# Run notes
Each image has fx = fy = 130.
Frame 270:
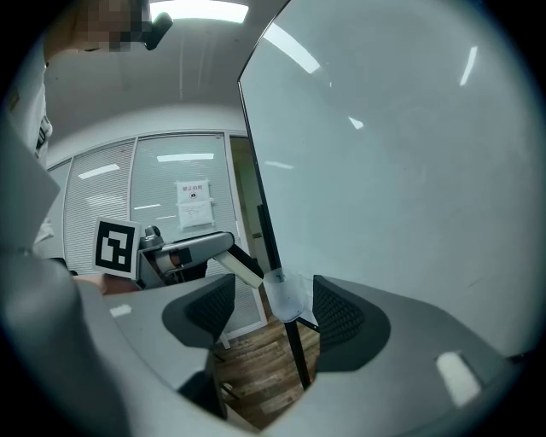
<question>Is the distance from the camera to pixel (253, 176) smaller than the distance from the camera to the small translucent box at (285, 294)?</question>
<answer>No.</answer>
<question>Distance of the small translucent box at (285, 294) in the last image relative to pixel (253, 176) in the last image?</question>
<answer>Around 1.480 m.</answer>
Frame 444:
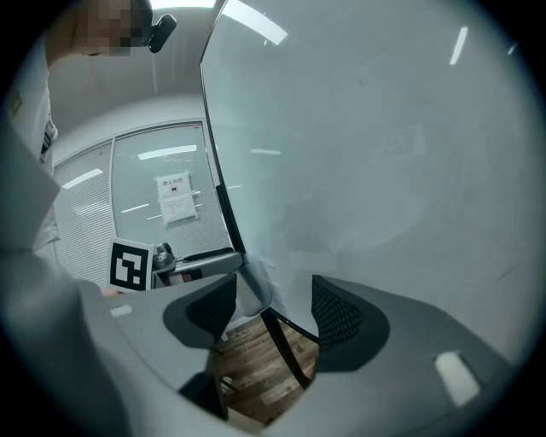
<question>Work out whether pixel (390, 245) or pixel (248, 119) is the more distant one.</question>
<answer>Pixel (248, 119).</answer>
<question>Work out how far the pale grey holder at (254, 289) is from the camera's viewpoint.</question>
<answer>Around 0.198 m.</answer>
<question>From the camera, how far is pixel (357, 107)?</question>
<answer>Around 0.060 m.</answer>
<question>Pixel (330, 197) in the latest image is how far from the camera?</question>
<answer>Around 0.097 m.</answer>
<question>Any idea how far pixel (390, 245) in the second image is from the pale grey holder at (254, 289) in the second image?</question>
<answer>Around 0.200 m.</answer>
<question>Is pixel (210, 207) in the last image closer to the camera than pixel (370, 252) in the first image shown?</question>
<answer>No.</answer>
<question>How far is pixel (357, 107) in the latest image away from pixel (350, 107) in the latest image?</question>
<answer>Around 0.005 m.</answer>
